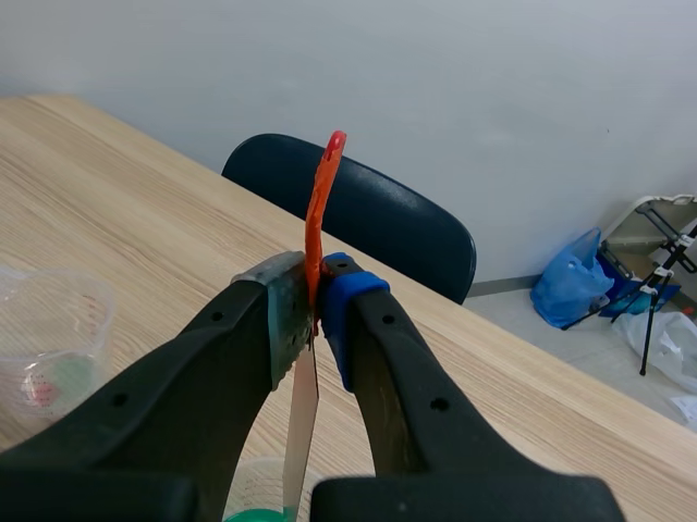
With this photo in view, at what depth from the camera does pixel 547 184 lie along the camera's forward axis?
1528mm

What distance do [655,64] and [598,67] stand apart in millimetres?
249

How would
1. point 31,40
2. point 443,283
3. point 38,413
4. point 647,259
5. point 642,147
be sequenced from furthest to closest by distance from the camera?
1. point 647,259
2. point 642,147
3. point 31,40
4. point 443,283
5. point 38,413

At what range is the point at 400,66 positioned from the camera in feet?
3.30

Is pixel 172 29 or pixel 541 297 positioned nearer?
pixel 172 29

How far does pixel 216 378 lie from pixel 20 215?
0.56m

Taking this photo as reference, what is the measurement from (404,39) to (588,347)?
5.227 feet

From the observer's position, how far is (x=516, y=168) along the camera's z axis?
140.6 cm

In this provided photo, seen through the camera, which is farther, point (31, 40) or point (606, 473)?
point (31, 40)

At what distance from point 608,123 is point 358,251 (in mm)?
1257

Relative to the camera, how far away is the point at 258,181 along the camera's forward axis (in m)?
0.69

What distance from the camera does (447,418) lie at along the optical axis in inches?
2.42

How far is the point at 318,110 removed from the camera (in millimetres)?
998

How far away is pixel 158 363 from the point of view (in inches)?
2.79

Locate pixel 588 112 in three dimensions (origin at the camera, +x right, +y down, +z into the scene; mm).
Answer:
(751, -469, 1358)

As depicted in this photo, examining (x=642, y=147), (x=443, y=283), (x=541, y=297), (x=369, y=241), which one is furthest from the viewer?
(x=541, y=297)

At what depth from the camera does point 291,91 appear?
3.098ft

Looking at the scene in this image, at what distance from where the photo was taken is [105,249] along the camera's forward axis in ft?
1.61

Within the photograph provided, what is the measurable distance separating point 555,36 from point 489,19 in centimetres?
23.7

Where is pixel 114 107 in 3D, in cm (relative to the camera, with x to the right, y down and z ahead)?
(-46.8, -29.5, 82.2)

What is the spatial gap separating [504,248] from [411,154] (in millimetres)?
710

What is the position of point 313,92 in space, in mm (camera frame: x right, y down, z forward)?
(-95, -376, 966)

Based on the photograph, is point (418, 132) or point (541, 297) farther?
point (541, 297)
